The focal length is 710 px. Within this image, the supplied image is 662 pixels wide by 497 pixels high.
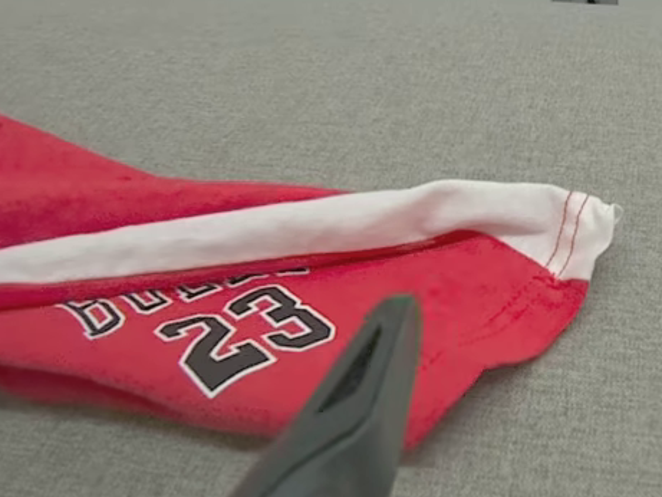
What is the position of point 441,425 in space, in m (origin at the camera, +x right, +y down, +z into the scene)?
(0.026, 0.043, 0.174)

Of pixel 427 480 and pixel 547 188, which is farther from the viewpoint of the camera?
pixel 547 188

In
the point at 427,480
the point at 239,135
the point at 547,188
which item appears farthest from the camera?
the point at 239,135

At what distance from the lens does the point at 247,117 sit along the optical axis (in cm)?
30.2

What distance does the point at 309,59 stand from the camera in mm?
338

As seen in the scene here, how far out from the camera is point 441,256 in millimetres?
206

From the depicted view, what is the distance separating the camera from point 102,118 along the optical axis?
1.061ft

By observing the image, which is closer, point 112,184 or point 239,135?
point 112,184

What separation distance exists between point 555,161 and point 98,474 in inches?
6.37

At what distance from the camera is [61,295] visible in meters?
0.207

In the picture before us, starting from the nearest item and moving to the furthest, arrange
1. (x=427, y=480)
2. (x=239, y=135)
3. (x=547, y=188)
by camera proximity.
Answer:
(x=427, y=480), (x=547, y=188), (x=239, y=135)

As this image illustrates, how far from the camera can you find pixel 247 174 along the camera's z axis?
0.883 feet

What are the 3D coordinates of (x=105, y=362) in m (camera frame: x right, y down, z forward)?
(-0.049, 0.026, 0.188)

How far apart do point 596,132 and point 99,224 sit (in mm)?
167

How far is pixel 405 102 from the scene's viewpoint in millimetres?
293

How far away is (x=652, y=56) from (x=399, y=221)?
17.6cm

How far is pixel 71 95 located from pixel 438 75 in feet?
0.518

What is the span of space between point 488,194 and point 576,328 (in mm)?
46

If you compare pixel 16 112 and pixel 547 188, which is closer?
pixel 547 188

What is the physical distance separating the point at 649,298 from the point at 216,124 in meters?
0.184

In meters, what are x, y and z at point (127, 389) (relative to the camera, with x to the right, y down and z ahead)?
(-0.044, 0.031, 0.184)

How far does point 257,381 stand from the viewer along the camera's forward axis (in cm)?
17.5

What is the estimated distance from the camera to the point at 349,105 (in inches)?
11.69
